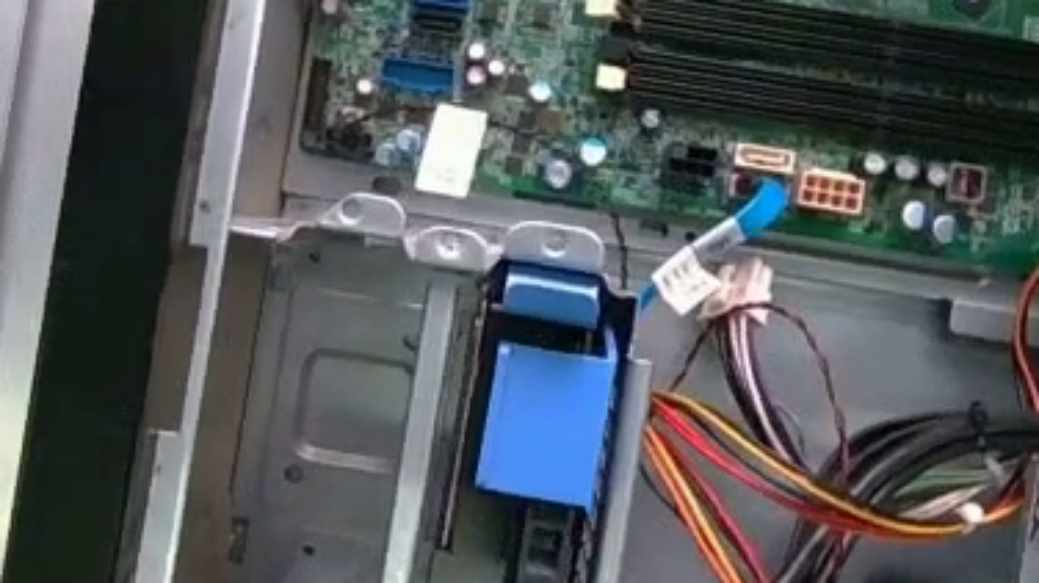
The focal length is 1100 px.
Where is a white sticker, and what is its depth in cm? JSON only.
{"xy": [457, 131], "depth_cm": 27.6}
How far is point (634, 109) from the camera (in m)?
0.329
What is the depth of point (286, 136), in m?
0.333
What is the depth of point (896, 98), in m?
0.320
